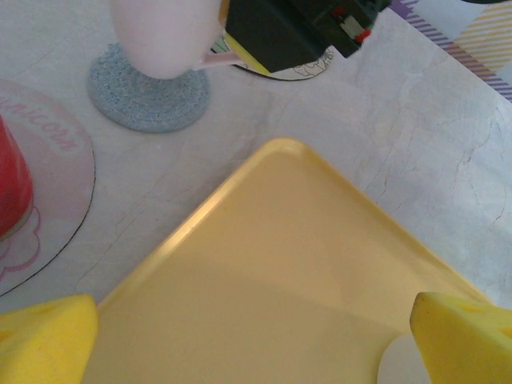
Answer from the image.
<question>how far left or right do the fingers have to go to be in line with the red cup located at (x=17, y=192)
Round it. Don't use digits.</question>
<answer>left by fourteen centimetres</answer>
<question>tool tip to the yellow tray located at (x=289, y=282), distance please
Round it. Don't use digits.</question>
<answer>fifteen centimetres</answer>
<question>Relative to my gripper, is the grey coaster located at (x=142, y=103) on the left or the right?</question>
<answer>left</answer>
